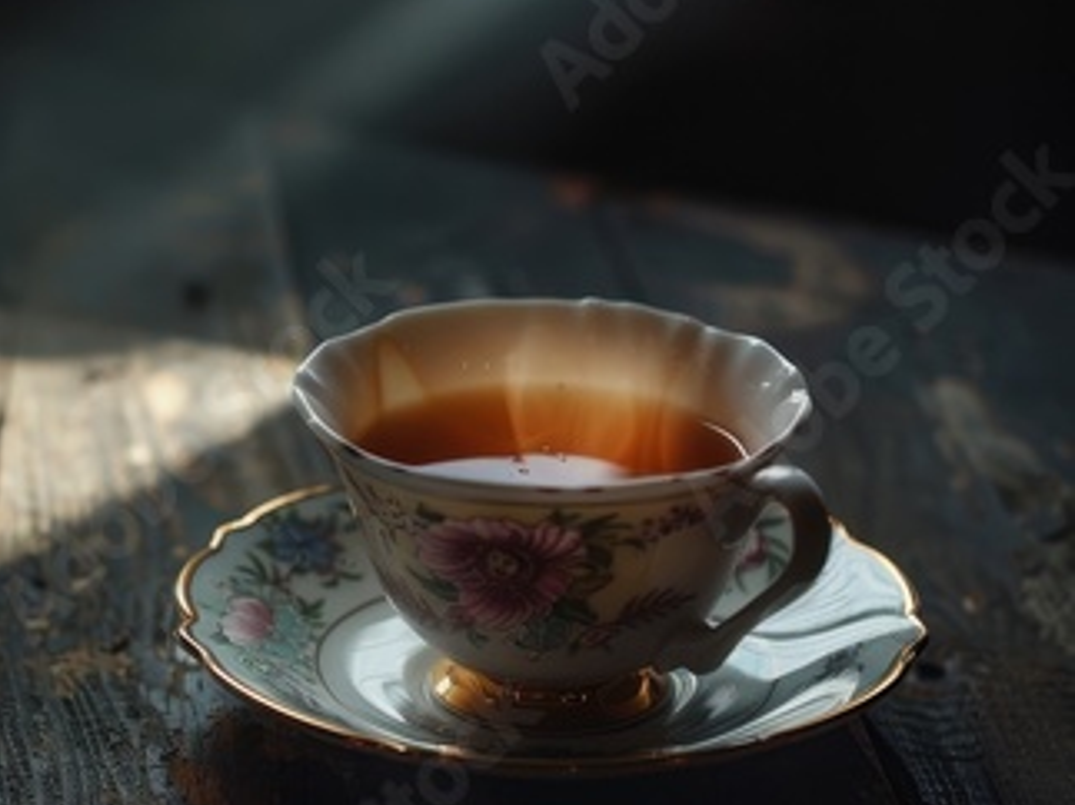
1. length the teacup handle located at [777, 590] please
I'd guess 1.6 inches.
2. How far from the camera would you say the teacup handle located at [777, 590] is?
Somewhere near 23.4 inches.
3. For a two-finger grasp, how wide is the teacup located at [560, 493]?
Probably around 4.2 inches.
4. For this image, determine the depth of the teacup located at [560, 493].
Around 22.6 inches.
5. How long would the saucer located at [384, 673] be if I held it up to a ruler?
I'd guess 5.6 inches.
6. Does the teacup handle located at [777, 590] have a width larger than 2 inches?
nope
